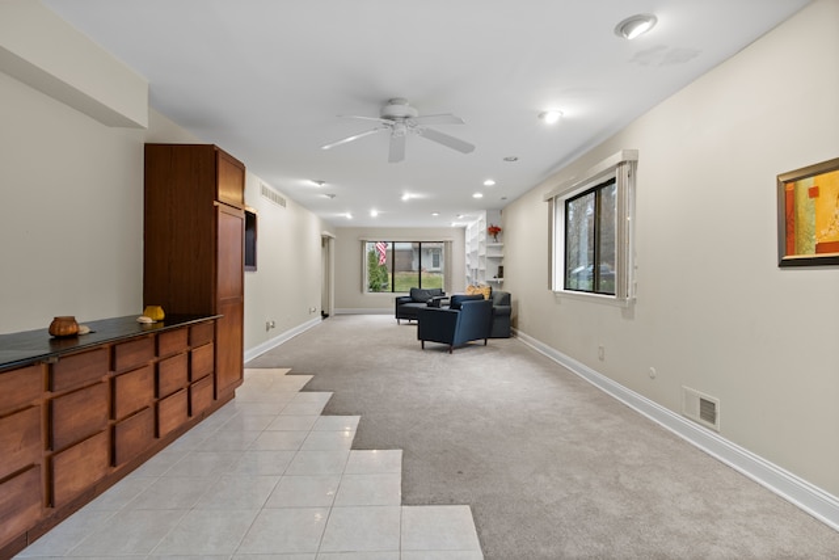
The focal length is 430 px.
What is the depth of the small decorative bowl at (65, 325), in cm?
222.6
